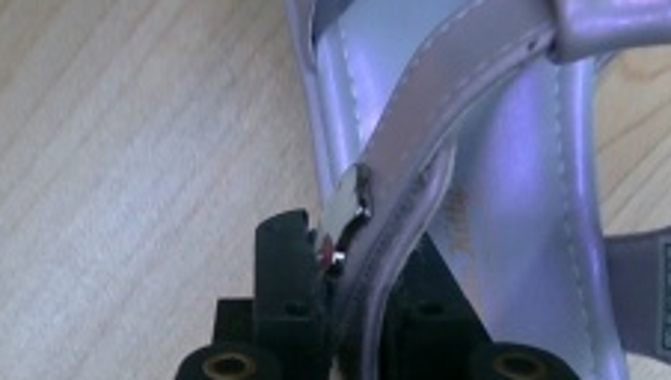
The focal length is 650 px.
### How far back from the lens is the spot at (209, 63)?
About 14.8 cm.

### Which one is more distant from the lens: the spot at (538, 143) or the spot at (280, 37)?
That's the spot at (280, 37).

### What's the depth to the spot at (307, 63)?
That's 12.9 cm.

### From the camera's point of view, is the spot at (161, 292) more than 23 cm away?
No.

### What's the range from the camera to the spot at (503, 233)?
Roughly 12.5 cm from the viewpoint.

